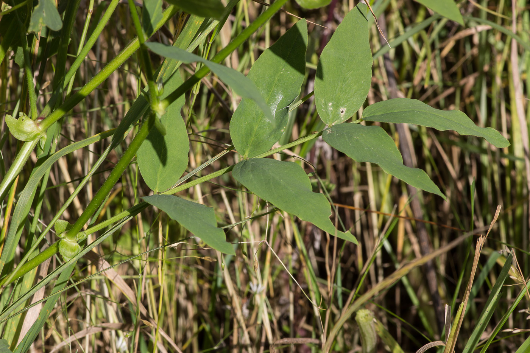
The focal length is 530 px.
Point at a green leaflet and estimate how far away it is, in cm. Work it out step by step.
Pixel: (430, 118)
Opposite edges: (368, 106), (508, 142)
Size in the image = √((508 - 368)² + (142 - 106)²) = 145 px
Physical size ≈ 5.0 cm
Distance = focal length × physical size / size in the image = 530 × 5.0 / 145 = 18.3 cm
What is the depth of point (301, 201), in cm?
16.0
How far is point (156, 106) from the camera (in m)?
0.159
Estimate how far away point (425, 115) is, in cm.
18.1
